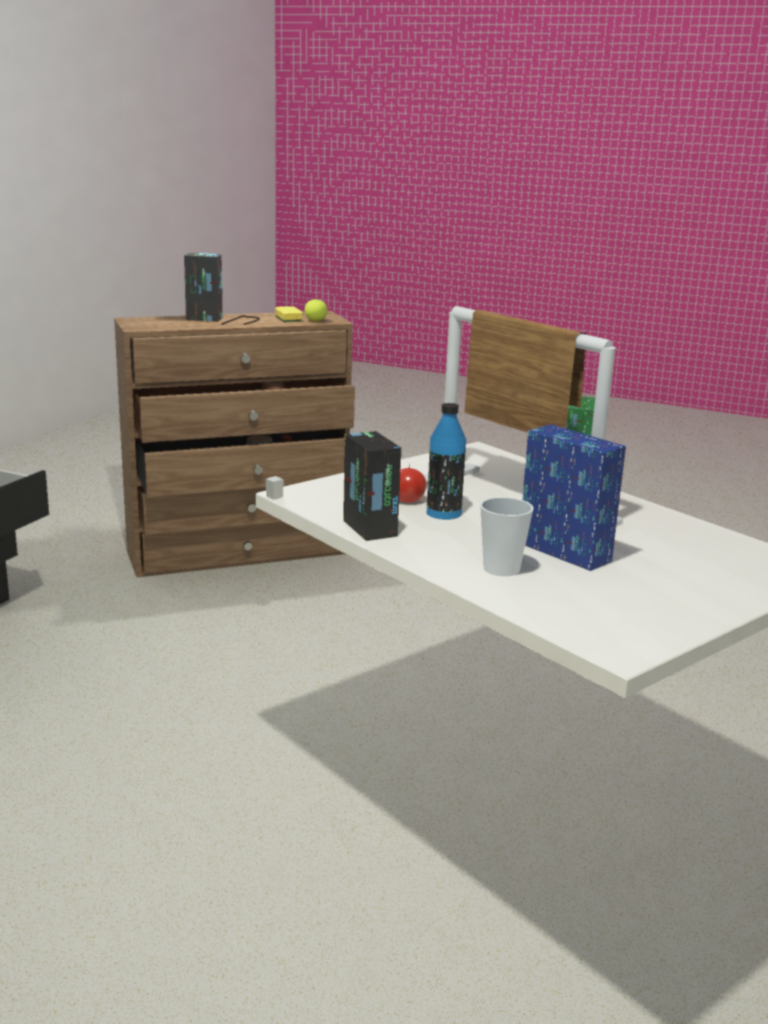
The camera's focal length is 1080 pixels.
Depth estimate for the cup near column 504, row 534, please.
1.66 metres

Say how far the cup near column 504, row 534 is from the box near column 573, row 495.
0.14 metres

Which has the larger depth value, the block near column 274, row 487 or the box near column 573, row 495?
the block

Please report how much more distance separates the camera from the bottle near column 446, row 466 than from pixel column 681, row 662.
0.40 metres

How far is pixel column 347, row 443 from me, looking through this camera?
1.84 metres

